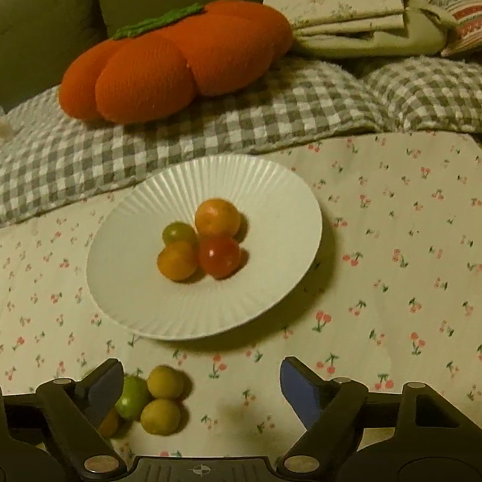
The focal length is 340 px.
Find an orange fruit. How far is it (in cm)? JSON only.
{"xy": [216, 216], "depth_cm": 29.8}
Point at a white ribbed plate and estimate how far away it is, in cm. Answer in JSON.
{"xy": [127, 286], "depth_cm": 29.6}
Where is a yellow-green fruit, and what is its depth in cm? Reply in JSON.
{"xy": [162, 415], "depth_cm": 22.4}
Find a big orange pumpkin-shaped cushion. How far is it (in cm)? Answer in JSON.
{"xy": [142, 78], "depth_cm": 34.9}
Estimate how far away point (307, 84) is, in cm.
39.5
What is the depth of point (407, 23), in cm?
34.0
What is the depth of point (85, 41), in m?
0.711
